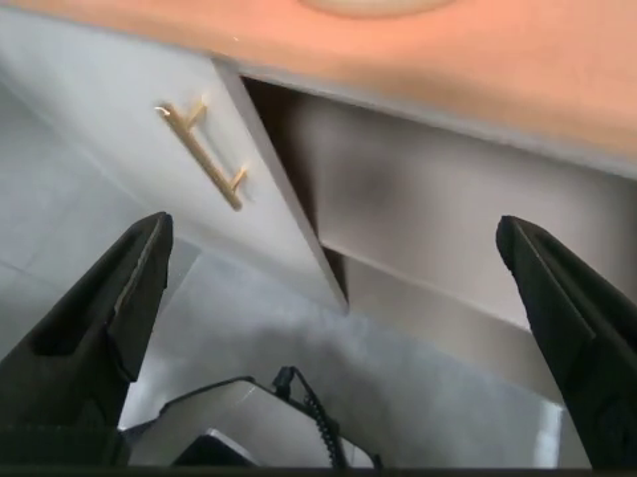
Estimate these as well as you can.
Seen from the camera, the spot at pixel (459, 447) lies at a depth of 31.3 inches.
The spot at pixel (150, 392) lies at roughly 38.8 inches from the camera.
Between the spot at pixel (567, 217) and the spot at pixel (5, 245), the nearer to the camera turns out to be the spot at pixel (567, 217).
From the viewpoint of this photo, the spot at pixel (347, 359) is 35.7 inches away.
